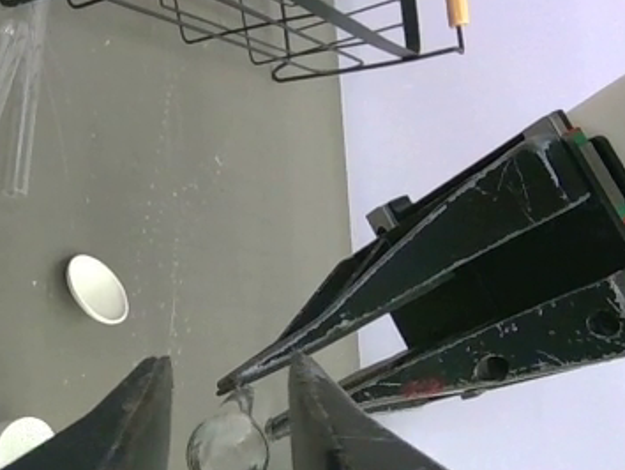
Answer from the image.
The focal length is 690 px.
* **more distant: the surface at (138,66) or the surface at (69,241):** the surface at (138,66)
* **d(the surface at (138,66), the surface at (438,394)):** 414 mm
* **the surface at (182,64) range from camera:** 597 mm
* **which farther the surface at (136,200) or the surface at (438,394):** the surface at (136,200)
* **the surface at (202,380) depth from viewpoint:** 570 mm
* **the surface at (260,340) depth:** 670 mm
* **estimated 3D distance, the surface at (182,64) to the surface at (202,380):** 272 mm
